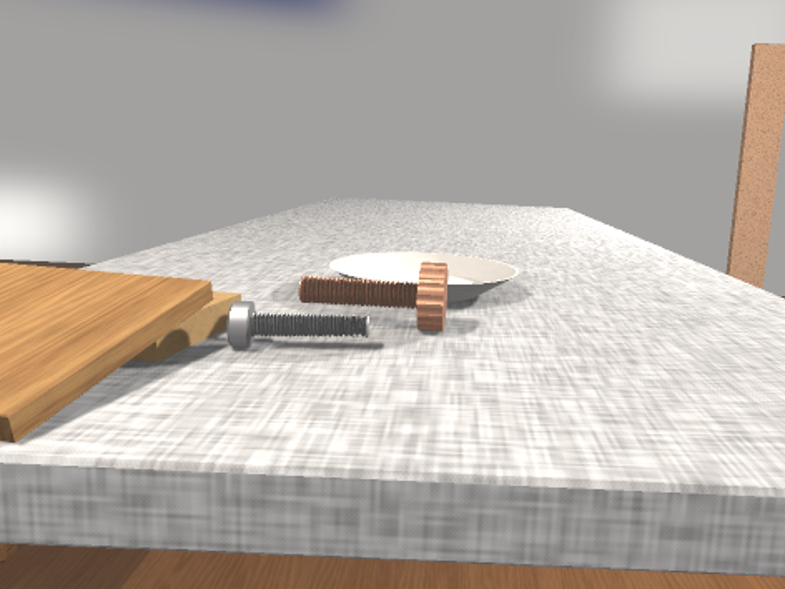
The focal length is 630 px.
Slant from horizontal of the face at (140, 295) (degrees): 11
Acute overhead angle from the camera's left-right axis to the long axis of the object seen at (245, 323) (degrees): 1
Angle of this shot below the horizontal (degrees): 12
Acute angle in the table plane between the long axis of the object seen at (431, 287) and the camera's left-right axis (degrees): 9
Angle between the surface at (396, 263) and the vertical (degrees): 59
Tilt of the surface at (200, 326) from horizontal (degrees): 90
